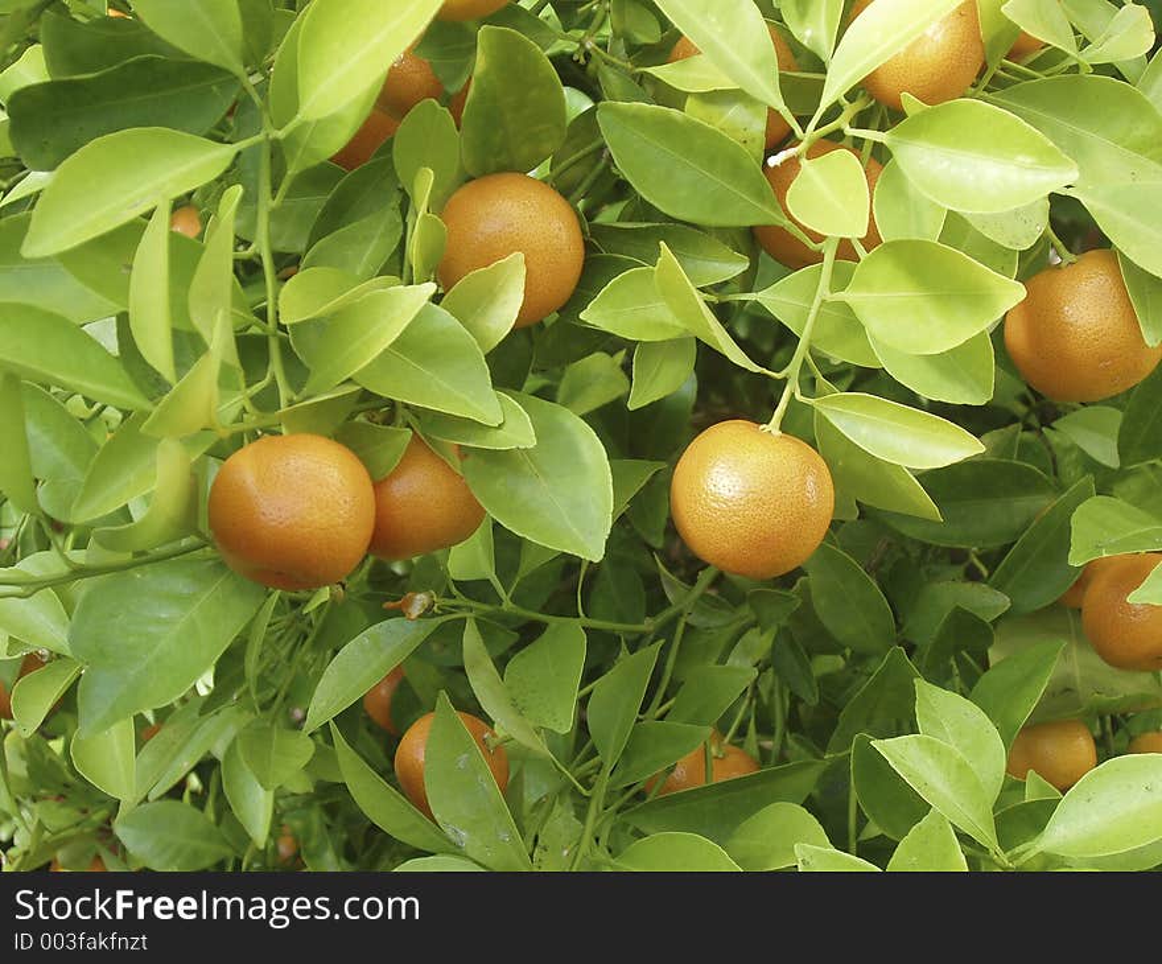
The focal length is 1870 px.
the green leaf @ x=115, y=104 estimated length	2.5 inches
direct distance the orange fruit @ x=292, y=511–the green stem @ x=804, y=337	6.2 inches
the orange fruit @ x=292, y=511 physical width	1.7 inches
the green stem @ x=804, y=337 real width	0.1 inches
